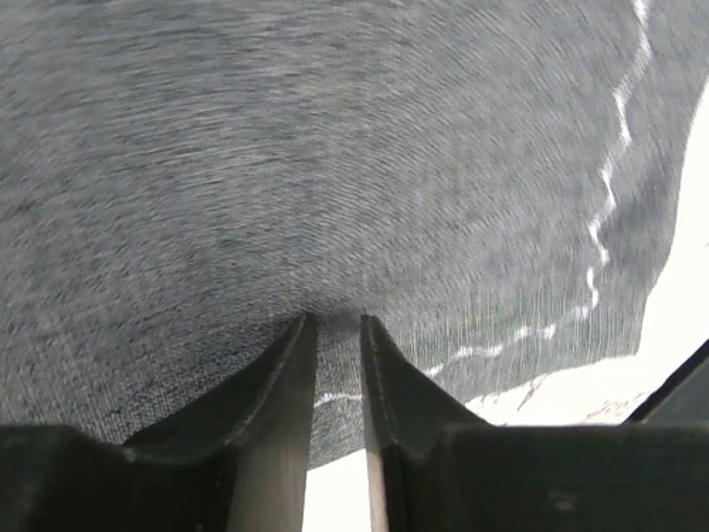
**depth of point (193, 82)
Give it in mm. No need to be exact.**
104

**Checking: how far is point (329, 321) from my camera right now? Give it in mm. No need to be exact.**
150

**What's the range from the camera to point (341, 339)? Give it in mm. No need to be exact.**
155

